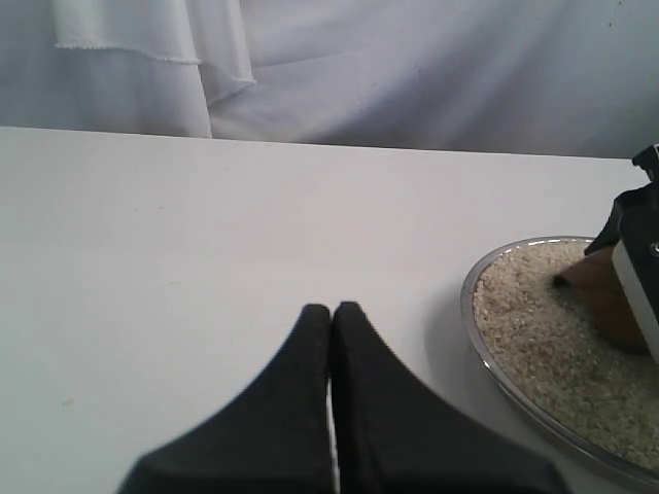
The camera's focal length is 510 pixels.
> Out of point 256,124 and point 63,319, which is closer in?
point 63,319
> closer one? point 394,274 / point 482,353
point 482,353
> Please tell me whether the plate located at 471,309 or point 352,290 is farther from the camera.
point 352,290
> So how far away from us is point 338,220 in this picture in cm?
50.7
